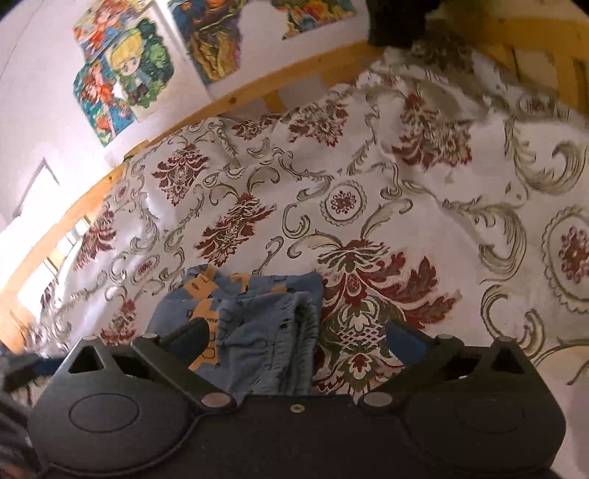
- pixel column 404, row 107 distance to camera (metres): 0.38
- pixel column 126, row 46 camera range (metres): 0.64
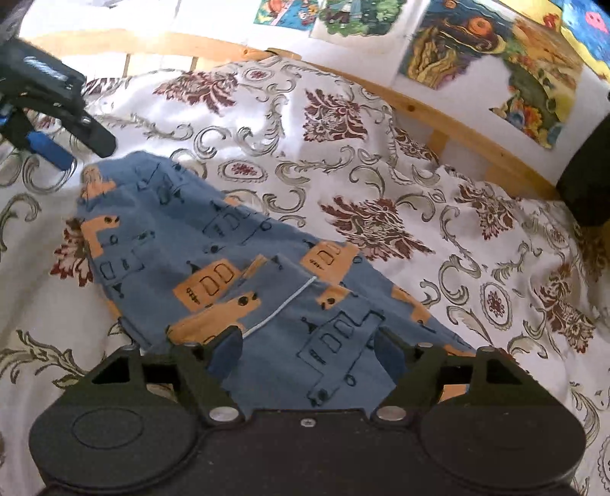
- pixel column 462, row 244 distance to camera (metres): 0.45
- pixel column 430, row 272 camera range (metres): 0.34
